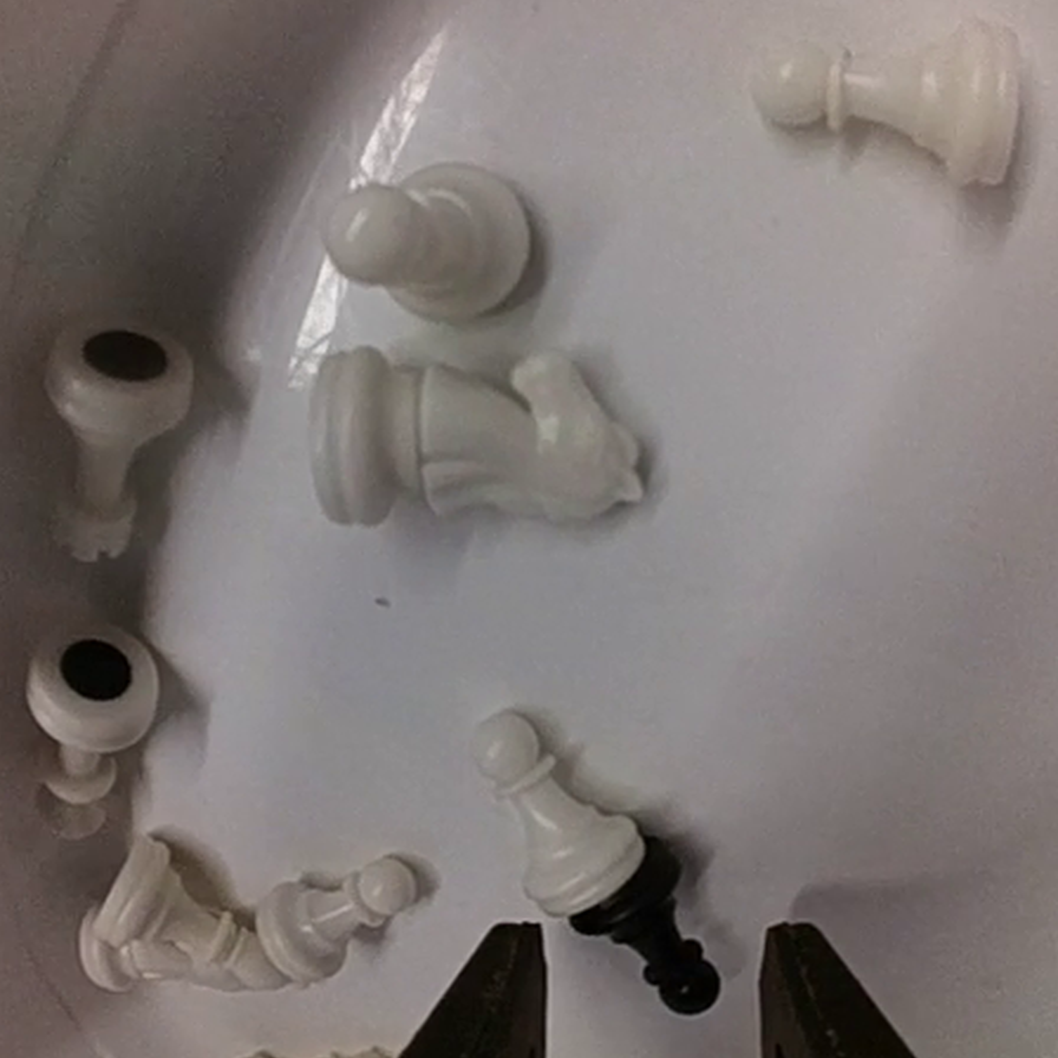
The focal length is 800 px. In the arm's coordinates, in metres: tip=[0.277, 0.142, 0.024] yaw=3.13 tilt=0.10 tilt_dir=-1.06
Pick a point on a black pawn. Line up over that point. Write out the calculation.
Black pawn: at (636, 915)
Going straight down, the gripper lands at: (653, 966)
Gap right in the picture ≈ -0.001 m
Gap up in the picture ≈ 0.010 m
Picture right, in the arm's axes = (cos(yaw), sin(yaw)) = (cos(3.13), sin(3.13)) = (-1.000, 0.012)
Picture up, in the arm's axes = (-sin(yaw), cos(yaw)) = (-0.012, -1.000)
Move = gap right * picture right + gap up * picture up = -0.001 * (-1.000, 0.012) + 0.010 * (-0.012, -1.000) = (0.001, -0.010) m
Goal = tip + move = (0.277, 0.142) + (0.001, -0.010) = (0.278, 0.132) m
Length of the move = sqrt(0.001^2 + (-0.010)^2) = 0.010 m
Lined up before the move (within 0.02 m)? 0.010 < 0.02, so yes
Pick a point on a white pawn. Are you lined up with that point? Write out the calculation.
White pawn: at (950, 95)
Going straight down, the gripper lands at: (653, 966)
Gap right in the picture ≈ 0.029 m
Gap up in the picture ≈ 0.098 m
Picture right, in the arm's axes = (cos(yaw), sin(yaw)) = (cos(3.13), sin(3.13)) = (-1.000, 0.012)
Picture up, in the arm's axes = (-sin(yaw), cos(yaw)) = (-0.012, -1.000)
Move = gap right * picture right + gap up * picture up = 0.029 * (-1.000, 0.012) + 0.098 * (-0.012, -1.000) = (-0.030, -0.098) m
Goal = tip + move = (0.277, 0.142) + (-0.030, -0.098) = (0.247, 0.044) m
Length of the move = sqrt((-0.030)^2 + (-0.098)^2) = 0.102 m
Lined up (within 0.02 m)? 0.102 >= 0.02, so no
